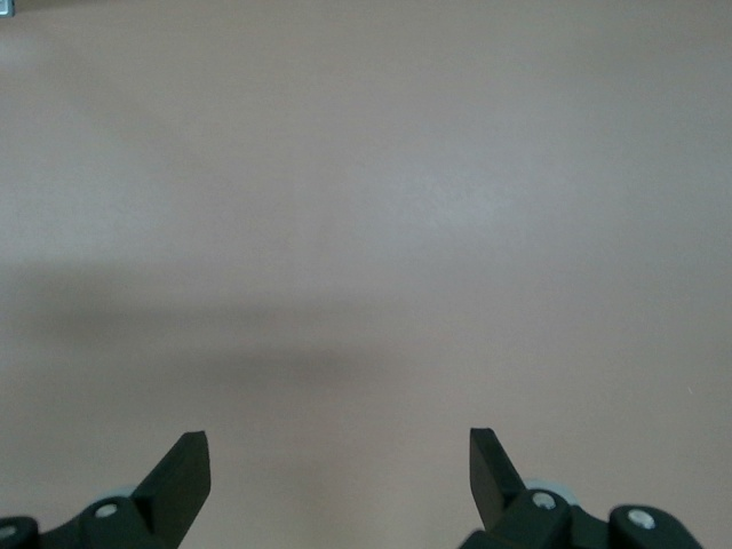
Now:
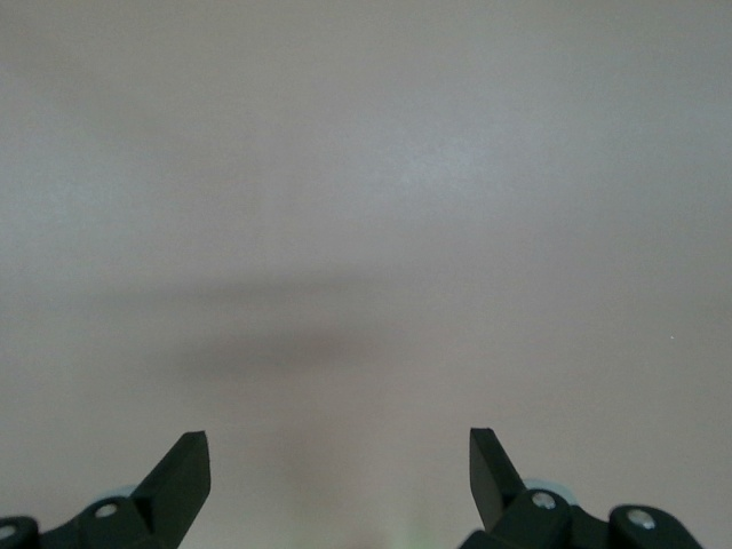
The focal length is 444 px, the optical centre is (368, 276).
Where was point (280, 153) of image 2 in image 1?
[315, 193]
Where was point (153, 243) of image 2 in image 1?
[190, 270]
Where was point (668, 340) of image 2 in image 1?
[685, 392]
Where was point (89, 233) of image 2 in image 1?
[132, 258]
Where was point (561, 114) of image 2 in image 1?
[583, 169]
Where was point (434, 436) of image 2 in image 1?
[448, 474]
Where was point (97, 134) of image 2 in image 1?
[148, 168]
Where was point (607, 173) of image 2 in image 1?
[627, 226]
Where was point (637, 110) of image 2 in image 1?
[657, 168]
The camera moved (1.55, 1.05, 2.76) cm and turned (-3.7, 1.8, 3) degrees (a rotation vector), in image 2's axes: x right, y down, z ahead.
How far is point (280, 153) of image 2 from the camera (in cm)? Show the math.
Match in image 1: (315, 193)
Lens distortion: small
With the camera's turn undone = (315, 193) rotated by (3.7, -1.8, -3) degrees = (295, 166)
Shift in x = 295 - 280 = 15 px
Pixels from centre = 295 - 368 = -73 px
Depth = (focal length × move right - pixels from centre × move ahead) / shift = (444 × 1.55 - (-73) × 2.76) / 15 = (688.2 - (-201.48)) / 15 = 889.68 / 15 = 59.3 cm
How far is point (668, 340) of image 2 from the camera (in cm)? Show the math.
Match in image 1: (685, 392)
Lens distortion: small
With the camera's turn undone = (685, 392) rotated by (3.7, -1.8, -3) degrees = (665, 344)
Shift in y = 344 - 340 = 4 px, too small to triangulate
Depth ≈ 62.5 cm
